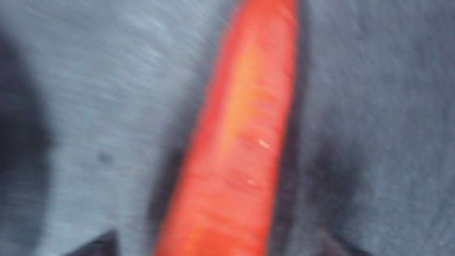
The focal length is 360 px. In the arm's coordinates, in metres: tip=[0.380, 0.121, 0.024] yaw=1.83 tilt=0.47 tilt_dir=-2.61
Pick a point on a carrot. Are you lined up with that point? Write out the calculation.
Carrot: at (225, 186)
Spot straight below the gripper: (219, 238)
Gap right in the image ≈ 0.004 m
Gap up in the image ≈ 0.019 m
Image right, in the arm's axes = (cos(yaw), sin(yaw)) = (cos(1.83), sin(1.83)) = (-0.256, 0.967)
Image up, in the arm's axes = (-sin(yaw), cos(yaw)) = (-0.967, -0.256)
Move = gap right × image right + gap up × image up = 0.004 × (-0.256, 0.967) + 0.019 × (-0.967, -0.256) = (-0.019, -0.001) m
New position = tip + move = (0.380, 0.121) + (-0.019, -0.001) = (0.361, 0.120) m
Length of the move = √((-0.019)² + (-0.001)²) = 0.019 m
Lined up (within 0.02 m)? 0.019 < 0.02, so yes
